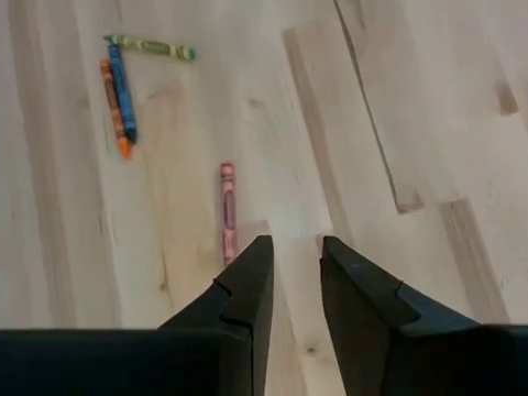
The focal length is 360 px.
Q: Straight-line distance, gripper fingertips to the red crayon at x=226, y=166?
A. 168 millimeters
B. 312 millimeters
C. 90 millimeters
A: A
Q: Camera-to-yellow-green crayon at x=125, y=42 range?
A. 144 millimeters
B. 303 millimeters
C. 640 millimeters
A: B
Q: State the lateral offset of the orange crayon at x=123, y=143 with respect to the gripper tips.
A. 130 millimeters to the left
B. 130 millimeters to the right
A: A
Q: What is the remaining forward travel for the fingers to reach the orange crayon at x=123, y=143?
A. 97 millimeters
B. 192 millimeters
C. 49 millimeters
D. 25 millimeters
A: B
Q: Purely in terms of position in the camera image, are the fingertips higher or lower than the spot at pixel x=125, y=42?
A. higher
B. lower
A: B
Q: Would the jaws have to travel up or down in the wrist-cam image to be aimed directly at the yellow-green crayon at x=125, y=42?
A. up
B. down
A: A
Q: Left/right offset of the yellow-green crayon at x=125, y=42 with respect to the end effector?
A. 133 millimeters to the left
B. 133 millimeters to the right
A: A
